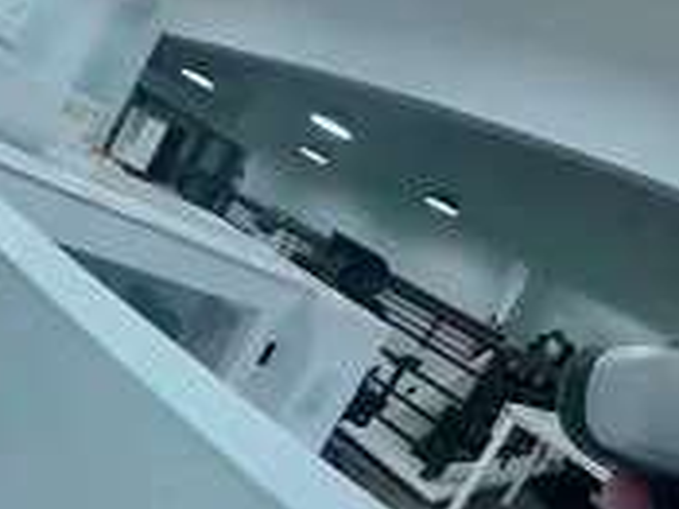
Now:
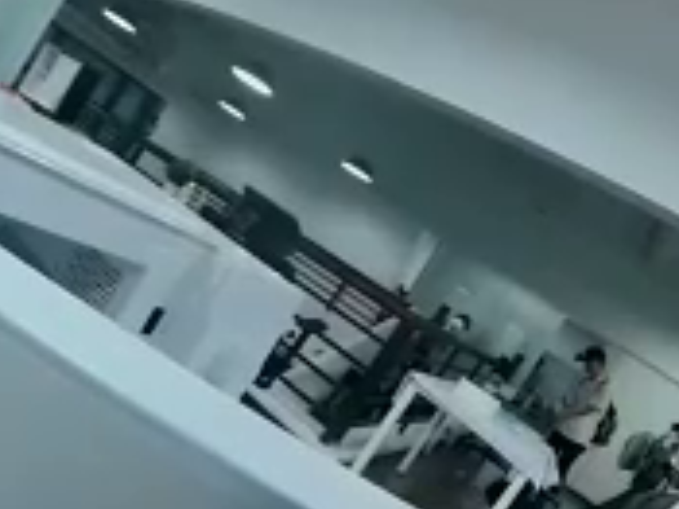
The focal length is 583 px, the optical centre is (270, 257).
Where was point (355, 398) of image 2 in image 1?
[454, 434]
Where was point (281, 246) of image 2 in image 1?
[371, 286]
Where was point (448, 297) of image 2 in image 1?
[545, 327]
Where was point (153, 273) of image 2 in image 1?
[265, 316]
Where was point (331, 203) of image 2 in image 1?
[421, 241]
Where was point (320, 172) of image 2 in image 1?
[406, 211]
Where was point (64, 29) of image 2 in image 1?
[147, 91]
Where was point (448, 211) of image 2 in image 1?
[536, 239]
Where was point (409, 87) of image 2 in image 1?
[485, 120]
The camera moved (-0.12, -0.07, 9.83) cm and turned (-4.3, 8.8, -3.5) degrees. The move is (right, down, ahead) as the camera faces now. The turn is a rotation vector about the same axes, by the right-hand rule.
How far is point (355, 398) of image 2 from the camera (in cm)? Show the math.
In image 1: (454, 434)
Lens distortion: too large to triangulate
Estimated depth ≈ 338.2 cm
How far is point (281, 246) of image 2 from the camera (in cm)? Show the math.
In image 1: (371, 286)
Lens distortion: small
Corrected for the turn = (371, 286) rotated by (4.3, -8.8, 3.5) degrees = (280, 245)
Shift in x = 280 - 281 = -1 px, too small to triangulate
Estimated depth ≈ 223.9 cm
